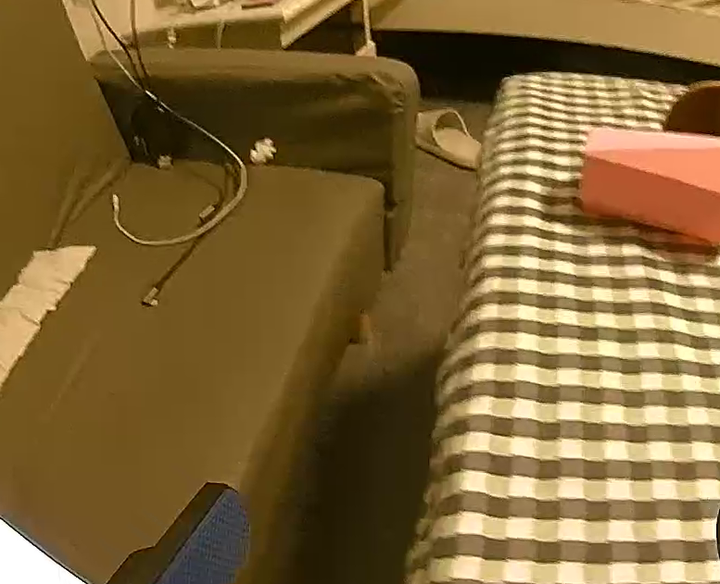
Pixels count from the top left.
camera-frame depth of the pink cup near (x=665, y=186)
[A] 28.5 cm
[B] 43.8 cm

[A]

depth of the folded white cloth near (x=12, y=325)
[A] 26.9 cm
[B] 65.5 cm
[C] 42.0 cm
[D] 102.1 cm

[B]

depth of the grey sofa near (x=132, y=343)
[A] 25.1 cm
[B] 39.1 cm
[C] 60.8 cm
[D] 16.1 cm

[C]

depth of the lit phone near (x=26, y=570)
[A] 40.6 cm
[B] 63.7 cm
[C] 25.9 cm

[A]

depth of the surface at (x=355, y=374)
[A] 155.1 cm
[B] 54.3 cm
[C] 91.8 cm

[C]

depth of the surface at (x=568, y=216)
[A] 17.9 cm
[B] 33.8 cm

[B]

